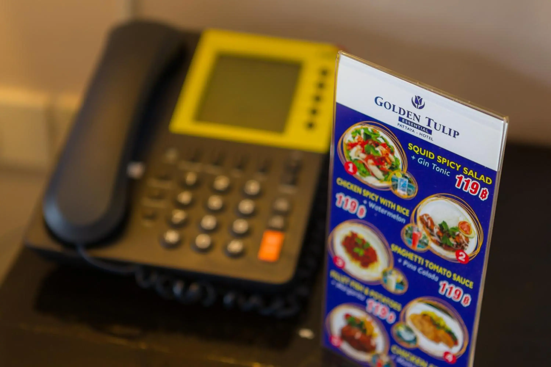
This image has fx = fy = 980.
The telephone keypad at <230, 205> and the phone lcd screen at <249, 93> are 9.9 centimeters apart.
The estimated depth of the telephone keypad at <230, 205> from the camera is 63.8 centimeters.
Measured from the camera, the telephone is 66.0 centimeters away.
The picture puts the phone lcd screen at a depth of 69.7 centimeters.
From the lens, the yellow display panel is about 70.3 centimeters away.
